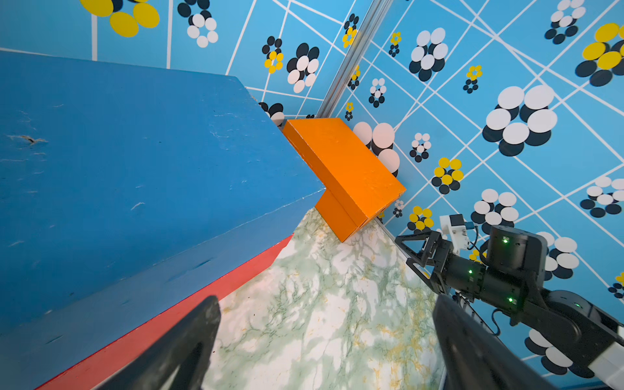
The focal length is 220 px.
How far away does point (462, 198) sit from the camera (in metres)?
0.62

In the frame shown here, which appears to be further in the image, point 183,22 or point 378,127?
point 378,127

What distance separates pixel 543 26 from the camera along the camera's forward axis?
0.45 metres

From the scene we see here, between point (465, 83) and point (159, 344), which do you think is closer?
point (159, 344)

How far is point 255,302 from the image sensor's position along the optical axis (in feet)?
1.30

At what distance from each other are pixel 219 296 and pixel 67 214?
245 mm

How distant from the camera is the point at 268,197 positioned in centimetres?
25.0

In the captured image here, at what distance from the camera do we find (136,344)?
0.833 ft

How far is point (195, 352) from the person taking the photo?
0.08 m

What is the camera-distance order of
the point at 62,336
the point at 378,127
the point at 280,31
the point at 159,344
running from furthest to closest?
the point at 378,127 → the point at 280,31 → the point at 62,336 → the point at 159,344

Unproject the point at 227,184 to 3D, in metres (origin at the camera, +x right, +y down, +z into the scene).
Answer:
(-0.101, 0.001, 0.233)

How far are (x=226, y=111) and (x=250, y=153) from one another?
0.08 meters

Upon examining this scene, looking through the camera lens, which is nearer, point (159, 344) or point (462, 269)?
point (159, 344)

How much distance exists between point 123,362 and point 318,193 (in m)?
0.31

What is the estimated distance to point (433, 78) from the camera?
0.60 m

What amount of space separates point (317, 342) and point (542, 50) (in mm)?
722

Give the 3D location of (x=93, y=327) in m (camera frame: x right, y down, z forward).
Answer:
(-0.173, 0.102, 0.165)

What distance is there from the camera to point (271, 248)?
35.1cm

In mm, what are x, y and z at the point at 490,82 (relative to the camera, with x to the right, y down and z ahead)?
(407, -230, 530)

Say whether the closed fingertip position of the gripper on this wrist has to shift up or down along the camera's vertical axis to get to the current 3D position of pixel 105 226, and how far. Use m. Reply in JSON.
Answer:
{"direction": "up", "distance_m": 0.021}

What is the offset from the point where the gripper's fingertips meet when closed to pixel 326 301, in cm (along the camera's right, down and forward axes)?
(0.8, 18.3, 36.7)

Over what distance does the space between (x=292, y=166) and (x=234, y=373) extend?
299 mm

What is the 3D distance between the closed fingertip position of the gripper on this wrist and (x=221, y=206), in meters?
0.16

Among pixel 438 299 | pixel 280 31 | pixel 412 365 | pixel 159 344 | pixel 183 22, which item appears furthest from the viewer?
pixel 280 31

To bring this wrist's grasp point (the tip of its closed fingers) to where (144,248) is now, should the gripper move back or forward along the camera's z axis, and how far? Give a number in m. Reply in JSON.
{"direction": "forward", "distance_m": 0.067}

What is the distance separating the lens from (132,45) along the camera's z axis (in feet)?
1.17

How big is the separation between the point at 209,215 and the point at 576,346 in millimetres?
451
